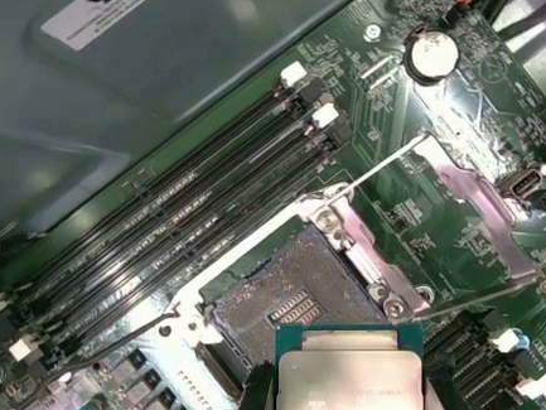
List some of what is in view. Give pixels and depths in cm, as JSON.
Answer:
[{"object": "cpu", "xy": [347, 406], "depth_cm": 14.8}, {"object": "bare socket", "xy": [284, 304], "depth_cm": 21.4}]

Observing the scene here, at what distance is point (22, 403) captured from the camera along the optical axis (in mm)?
223

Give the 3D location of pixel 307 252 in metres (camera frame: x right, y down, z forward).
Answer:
(0.015, 0.020, 0.211)

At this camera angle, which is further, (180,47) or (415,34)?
(415,34)

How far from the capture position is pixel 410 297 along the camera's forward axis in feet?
0.652

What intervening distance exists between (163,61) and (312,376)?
0.103 metres

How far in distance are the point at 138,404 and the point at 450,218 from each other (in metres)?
0.153

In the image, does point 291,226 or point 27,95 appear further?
point 291,226

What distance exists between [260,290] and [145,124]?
82 mm

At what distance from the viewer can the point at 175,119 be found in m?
0.207

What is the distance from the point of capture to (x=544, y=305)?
0.686 ft

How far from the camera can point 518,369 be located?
19.3 cm

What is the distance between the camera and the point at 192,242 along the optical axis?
0.704ft

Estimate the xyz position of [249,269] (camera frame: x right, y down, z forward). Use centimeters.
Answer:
(-1.0, 2.7, 21.5)

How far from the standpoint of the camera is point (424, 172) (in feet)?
0.692

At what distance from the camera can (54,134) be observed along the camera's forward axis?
14.8cm

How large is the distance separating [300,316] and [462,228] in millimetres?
79

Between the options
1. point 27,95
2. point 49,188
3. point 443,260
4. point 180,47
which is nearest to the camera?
point 27,95
